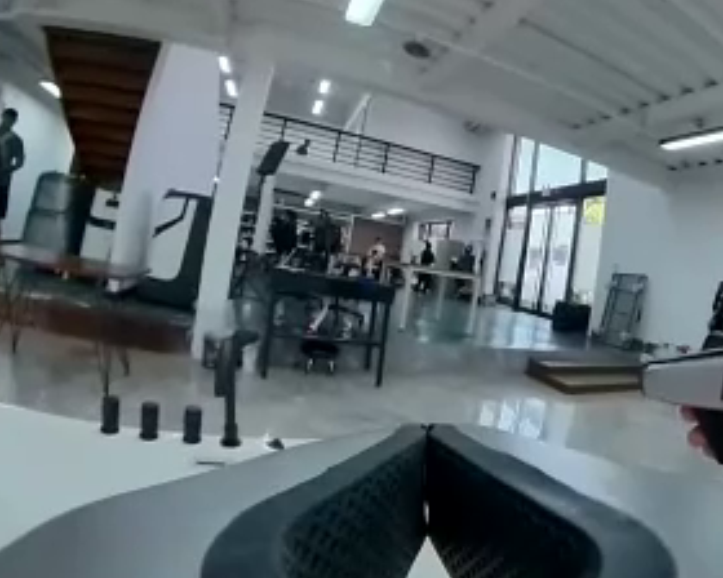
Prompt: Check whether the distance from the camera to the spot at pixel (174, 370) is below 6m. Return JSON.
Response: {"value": true}

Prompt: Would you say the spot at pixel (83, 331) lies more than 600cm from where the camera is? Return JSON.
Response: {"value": false}

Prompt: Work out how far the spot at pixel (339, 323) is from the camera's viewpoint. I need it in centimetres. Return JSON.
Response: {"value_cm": 355.2}

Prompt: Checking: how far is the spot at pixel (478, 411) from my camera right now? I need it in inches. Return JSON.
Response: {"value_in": 118.5}

